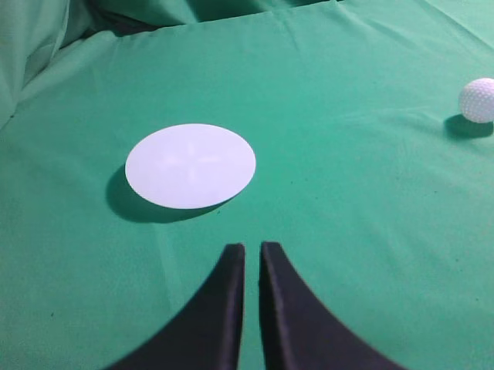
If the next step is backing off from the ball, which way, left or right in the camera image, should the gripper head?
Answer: left
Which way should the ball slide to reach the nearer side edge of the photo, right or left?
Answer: right
